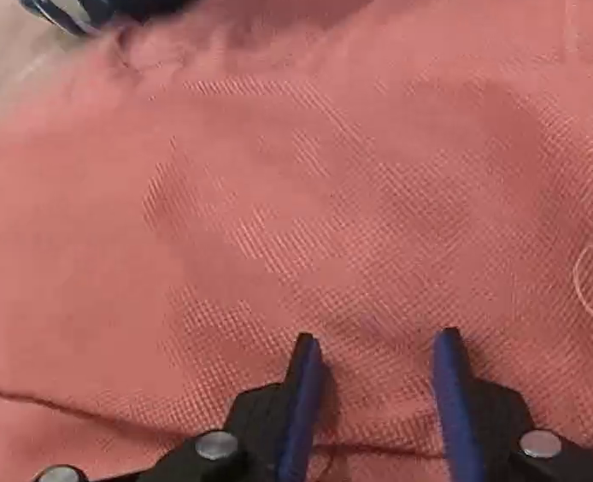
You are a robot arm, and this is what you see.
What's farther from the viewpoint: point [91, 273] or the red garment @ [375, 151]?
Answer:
Point [91, 273].
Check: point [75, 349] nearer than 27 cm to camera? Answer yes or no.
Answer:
Yes.
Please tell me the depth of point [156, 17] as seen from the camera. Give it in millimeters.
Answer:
249 mm.
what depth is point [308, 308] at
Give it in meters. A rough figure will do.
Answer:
0.13 m.
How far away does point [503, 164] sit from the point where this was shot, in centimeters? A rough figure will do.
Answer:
12 cm.
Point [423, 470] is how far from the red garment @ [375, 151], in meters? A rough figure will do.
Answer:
0.08 m.
